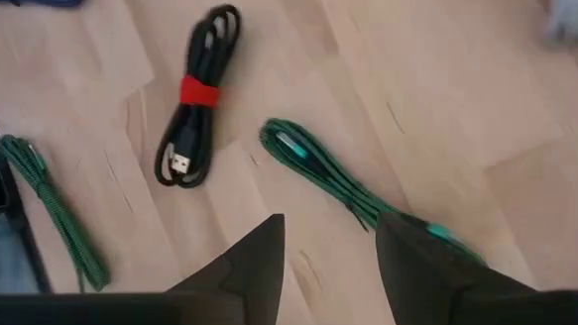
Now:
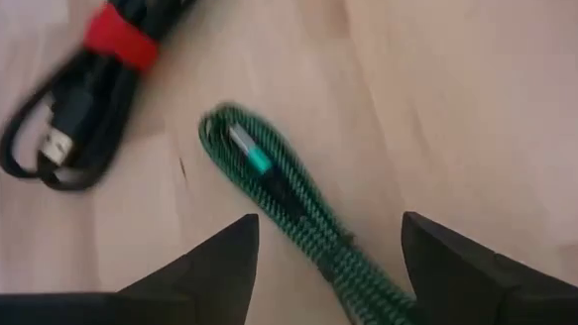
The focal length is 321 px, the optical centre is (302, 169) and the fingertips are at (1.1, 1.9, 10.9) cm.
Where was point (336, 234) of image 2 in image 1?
[351, 185]
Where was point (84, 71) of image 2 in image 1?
[186, 118]
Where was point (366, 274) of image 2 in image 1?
[372, 203]
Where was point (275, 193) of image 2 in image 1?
[312, 168]
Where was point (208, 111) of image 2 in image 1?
[262, 126]
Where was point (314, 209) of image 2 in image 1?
[337, 173]
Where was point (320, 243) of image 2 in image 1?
[343, 191]
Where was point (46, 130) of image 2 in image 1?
[172, 155]
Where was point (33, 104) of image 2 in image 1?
[166, 145]
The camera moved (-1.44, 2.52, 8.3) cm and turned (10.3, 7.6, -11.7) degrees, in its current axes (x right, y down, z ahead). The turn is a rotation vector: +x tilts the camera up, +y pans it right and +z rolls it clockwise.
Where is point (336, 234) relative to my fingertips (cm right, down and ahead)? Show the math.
Match in image 1: (351, 185)
Lens distortion: small
Without the rotation = (351, 185) rotated by (-10.3, -7.6, 11.7) degrees = (299, 249)
Disparity in x = 299 - 336 = -37 px
Pixels from centre = 299 - 302 = -3 px
Depth = (focal length * move right - pixels from centre * move ahead) / disparity = (321 * (-1.44) - (-3) * 8.3) / (-37) = (-462.24 - (-24.9)) / (-37) = -437.34 / (-37) = 11.8 cm
Right of the camera = (x - centre x) * depth / focal length = (336 - 302) * 11.8 / 321 = 1.2 cm
Down from the camera = (y - centre y) * depth / focal length = (234 - 169) * 11.8 / 321 = 2.4 cm
Offset = (right, down, depth) - fingertips = (1.2, 2.4, 11.8) - (1.1, 1.9, 10.9) = (0.1, 0.5, 0.9) cm
Is that point where the fingertips would close? maybe
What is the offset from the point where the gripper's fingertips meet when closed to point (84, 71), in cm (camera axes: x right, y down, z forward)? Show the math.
Match in image 1: (186, 118)
Lens distortion: small
Without the rotation = (186, 118) rotated by (-10.3, -7.6, 11.7) degrees = (146, 147)
Disparity in y = 147 - 71 = 76 px
Pixels from centre = 147 - 169 = -22 px
Depth = (focal length * move down - pixels from centre * move ahead) / disparity = (321 * 2.52 - (-22) * 8.3) / 76 = (808.92 - (-182.6)) / 76 = 991.52 / 76 = 13.0 cm
Right of the camera = (x - centre x) * depth / focal length = (84 - 302) * 13.0 / 321 = -8.8 cm
Down from the camera = (y - centre y) * depth / focal length = (71 - 169) * 13.0 / 321 = -4.0 cm
Offset = (right, down, depth) - fingertips = (-8.8, -4.0, 13.0) - (1.1, 1.9, 10.9) = (-9.9, -5.9, 2.1) cm
Is that point where the fingertips would close? no
